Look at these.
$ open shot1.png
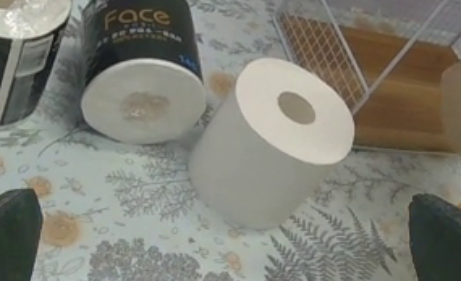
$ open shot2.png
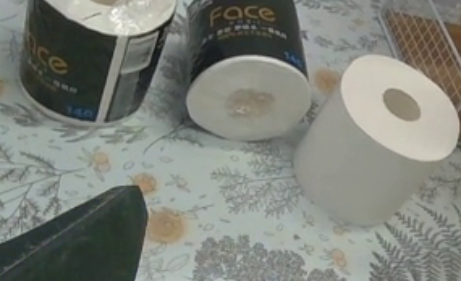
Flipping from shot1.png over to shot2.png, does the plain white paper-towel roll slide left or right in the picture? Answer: Right
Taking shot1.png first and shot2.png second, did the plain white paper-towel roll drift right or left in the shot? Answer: Right
